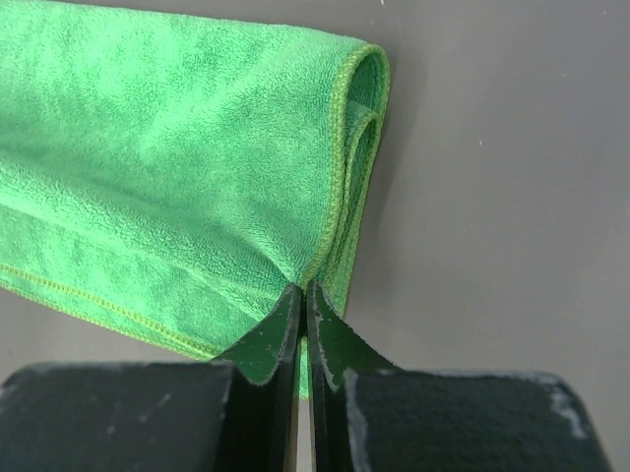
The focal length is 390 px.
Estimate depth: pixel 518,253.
~6.3 inches
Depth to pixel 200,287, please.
~7.4 inches
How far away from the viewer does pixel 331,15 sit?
~6.7 inches
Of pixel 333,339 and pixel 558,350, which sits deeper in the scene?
pixel 558,350
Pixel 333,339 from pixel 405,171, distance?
~4.0 inches
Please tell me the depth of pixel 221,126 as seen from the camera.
~6.9 inches
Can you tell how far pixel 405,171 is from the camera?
~6.7 inches
